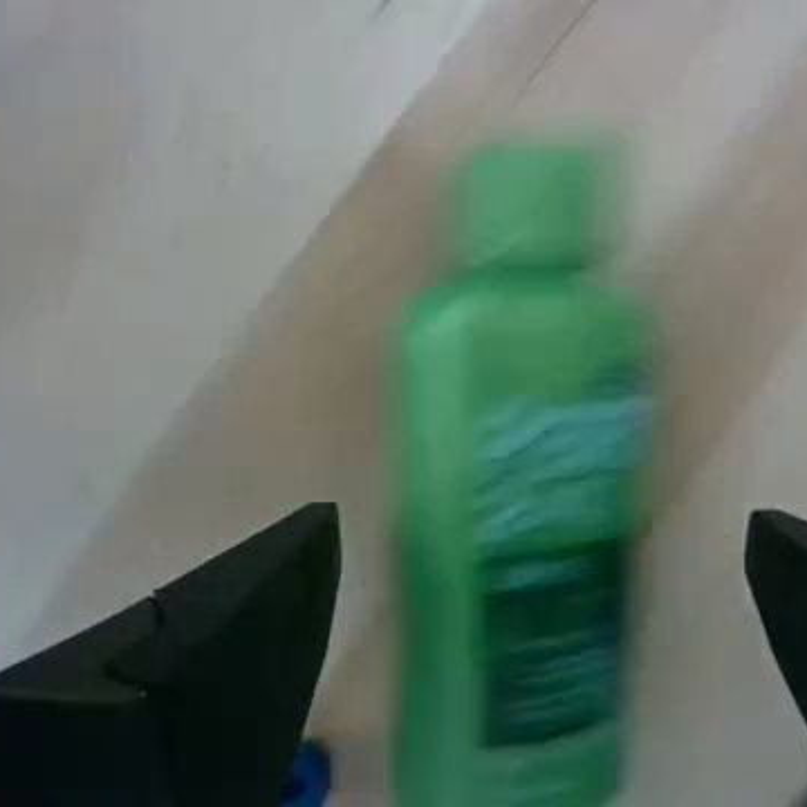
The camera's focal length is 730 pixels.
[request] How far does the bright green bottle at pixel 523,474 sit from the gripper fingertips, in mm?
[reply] It measures 23 mm.
